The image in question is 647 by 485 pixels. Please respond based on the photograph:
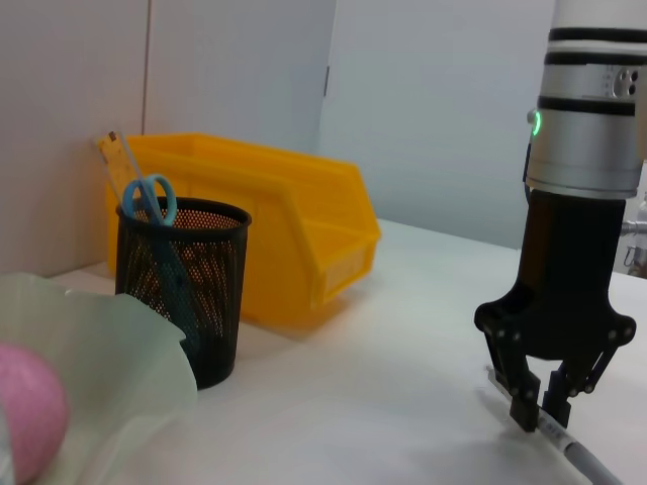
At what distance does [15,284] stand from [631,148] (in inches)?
13.47

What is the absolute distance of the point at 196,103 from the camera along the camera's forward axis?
0.653 meters

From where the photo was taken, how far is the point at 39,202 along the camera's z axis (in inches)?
19.59

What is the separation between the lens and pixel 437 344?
49.9cm

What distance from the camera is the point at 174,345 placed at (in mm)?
310

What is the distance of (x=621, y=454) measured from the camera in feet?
1.241

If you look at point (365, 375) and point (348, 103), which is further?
point (348, 103)

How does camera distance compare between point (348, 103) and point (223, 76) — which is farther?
point (348, 103)

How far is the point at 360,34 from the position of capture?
0.905 m

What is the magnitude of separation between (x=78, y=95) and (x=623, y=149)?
1.337ft

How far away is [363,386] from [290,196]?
14.3 cm

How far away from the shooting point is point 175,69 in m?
0.608

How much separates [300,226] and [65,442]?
208 mm

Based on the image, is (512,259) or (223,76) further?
(512,259)

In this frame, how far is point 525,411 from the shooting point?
36.7 centimetres

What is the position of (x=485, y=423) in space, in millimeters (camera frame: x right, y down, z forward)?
(107, 113, 392)

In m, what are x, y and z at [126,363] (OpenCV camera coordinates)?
(-0.103, 0.065, 0.338)
